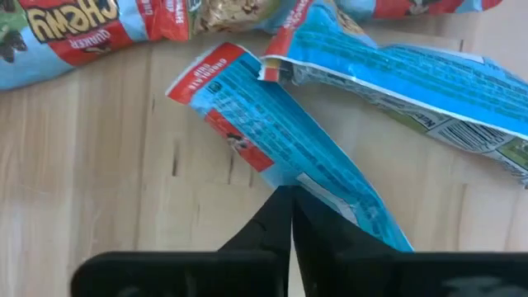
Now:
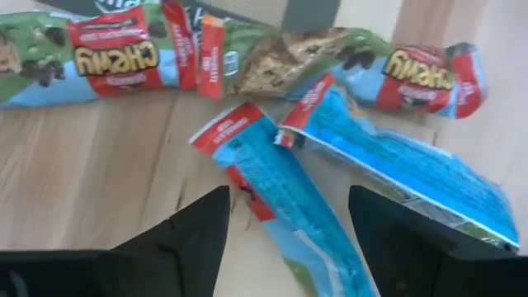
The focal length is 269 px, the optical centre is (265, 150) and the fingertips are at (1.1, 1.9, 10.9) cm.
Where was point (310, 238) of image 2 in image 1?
[316, 180]
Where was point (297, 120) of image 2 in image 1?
[278, 46]
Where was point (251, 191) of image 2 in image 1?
[240, 138]
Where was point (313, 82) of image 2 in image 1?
[295, 2]
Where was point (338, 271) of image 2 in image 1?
[355, 214]
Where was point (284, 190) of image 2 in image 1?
[277, 130]
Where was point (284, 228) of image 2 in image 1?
[285, 174]
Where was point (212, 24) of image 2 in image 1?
out of view
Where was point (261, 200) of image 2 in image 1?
[252, 146]
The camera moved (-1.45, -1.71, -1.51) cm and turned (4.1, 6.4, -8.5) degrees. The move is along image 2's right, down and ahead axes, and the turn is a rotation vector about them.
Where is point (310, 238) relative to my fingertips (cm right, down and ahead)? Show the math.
Match in image 1: (316, 180)
Lens distortion: small
Corrected for the turn = (316, 180) rotated by (-4.1, -6.4, 8.5) degrees = (280, 204)
Parallax in y = 204 − 238 = -34 px
Pixels from centre = 204 − 150 = 54 px
Depth = (focal length × move down − pixels from centre × move ahead) ÷ parallax = (269 × (-1.71) − 54 × (-1.51)) ÷ (-34) = (-459.99 − (-81.54)) ÷ (-34) = -378.45 ÷ (-34) = 11.1 cm
Right of the camera = (x − centre x) × depth ÷ focal length = (310 − 265) × 11.1 ÷ 269 = 1.9 cm
Down from the camera = (y − centre y) × depth ÷ focal length = (238 − 150) × 11.1 ÷ 269 = 3.6 cm
Offset = (right, down, depth) − fingertips = (1.9, 3.6, 11.1) − (1.1, 1.9, 10.9) = (0.8, 1.7, 0.2) cm
Between the fingers? maybe
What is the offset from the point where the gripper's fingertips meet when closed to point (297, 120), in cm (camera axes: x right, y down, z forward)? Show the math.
Match in image 1: (278, 46)
Lens distortion: small
Corrected for the turn = (278, 46) rotated by (-4.1, -6.4, 8.5) degrees = (262, 68)
Parallax in y = 68 − 120 = -52 px
Pixels from centre = 68 − 150 = -82 px
Depth = (focal length × move down − pixels from centre × move ahead) ÷ parallax = (269 × (-1.71) − (-82) × (-1.51)) ÷ (-52) = (-459.99 − 123.82) ÷ (-52) = -583.81 ÷ (-52) = 11.2 cm
Right of the camera = (x − centre x) × depth ÷ focal length = (297 − 265) × 11.2 ÷ 269 = 1.3 cm
Down from the camera = (y − centre y) × depth ÷ focal length = (120 − 150) × 11.2 ÷ 269 = -1.2 cm
Offset = (right, down, depth) − fingertips = (1.3, -1.2, 11.2) − (1.1, 1.9, 10.9) = (0.2, -3.1, 0.3) cm
Between the fingers? no
